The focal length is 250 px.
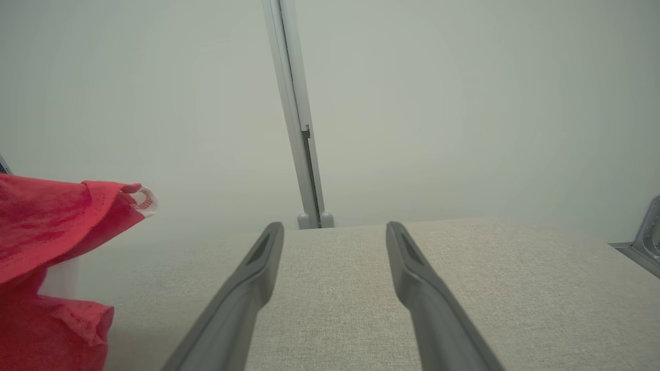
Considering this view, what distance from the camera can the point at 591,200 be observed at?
681 mm

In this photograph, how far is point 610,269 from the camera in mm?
287

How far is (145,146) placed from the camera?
0.73 metres

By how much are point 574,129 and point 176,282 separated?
914mm

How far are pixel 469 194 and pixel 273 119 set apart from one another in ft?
1.91

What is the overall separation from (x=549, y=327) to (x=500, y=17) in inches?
24.27

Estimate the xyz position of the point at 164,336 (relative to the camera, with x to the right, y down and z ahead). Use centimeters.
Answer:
(-17.9, 14.1, 27.2)

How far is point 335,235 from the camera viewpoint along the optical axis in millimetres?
434

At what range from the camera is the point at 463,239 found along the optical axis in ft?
1.24

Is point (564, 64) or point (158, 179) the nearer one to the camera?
point (564, 64)

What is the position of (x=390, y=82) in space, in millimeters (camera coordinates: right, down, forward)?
(145, -298, 602)

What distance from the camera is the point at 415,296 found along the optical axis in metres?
0.08

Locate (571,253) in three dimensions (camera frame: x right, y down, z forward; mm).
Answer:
(316, 61, 319)

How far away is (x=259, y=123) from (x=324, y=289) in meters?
0.53

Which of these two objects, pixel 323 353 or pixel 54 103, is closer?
pixel 323 353

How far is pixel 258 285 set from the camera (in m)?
0.08

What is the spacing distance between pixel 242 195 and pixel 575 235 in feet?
2.50

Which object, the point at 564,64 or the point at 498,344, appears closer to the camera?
the point at 498,344

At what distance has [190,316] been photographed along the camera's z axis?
0.962 feet

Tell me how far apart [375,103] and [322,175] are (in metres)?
0.24

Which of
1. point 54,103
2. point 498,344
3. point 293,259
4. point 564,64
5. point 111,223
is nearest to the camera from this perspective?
point 111,223

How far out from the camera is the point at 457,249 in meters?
0.35

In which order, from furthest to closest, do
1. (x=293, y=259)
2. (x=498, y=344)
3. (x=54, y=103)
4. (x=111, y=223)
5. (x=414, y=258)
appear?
(x=54, y=103) → (x=293, y=259) → (x=498, y=344) → (x=111, y=223) → (x=414, y=258)
